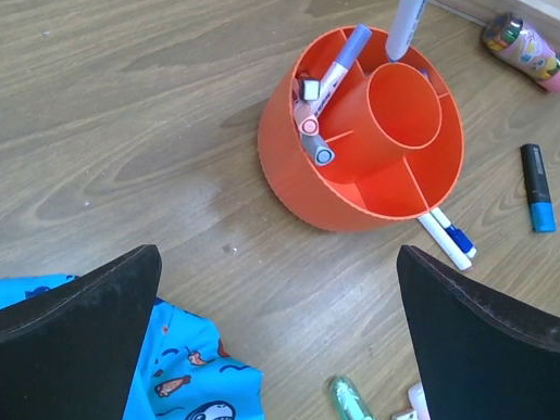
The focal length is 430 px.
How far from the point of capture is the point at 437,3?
0.49 m

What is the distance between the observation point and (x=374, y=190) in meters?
0.35

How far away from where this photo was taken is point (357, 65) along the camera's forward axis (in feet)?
1.00

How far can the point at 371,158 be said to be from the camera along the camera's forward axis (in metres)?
0.30

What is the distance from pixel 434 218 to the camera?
416 millimetres

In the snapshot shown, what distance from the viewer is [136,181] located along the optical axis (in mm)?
325

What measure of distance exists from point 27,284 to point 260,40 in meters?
0.28

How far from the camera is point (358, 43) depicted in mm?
293

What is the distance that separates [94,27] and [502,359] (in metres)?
0.36

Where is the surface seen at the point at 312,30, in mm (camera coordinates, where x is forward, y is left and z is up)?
(415, -32, 177)

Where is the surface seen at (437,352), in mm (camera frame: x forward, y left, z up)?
(110, -41, -37)

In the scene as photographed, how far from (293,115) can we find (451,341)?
0.20 m

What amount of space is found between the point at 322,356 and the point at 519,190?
1.011 feet

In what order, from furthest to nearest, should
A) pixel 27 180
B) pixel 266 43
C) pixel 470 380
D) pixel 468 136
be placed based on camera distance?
pixel 468 136
pixel 266 43
pixel 27 180
pixel 470 380

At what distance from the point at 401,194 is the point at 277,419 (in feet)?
0.65

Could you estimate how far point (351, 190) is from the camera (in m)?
0.36

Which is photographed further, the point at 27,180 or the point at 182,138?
the point at 182,138

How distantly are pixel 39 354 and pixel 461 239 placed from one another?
0.40 metres

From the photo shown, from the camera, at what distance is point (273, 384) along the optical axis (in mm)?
333

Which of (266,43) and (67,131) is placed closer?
(67,131)

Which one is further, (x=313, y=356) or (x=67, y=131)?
(x=313, y=356)

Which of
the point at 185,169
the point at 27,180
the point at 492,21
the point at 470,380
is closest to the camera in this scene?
the point at 470,380

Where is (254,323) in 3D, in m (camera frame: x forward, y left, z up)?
(0.337, 0.019, -0.090)
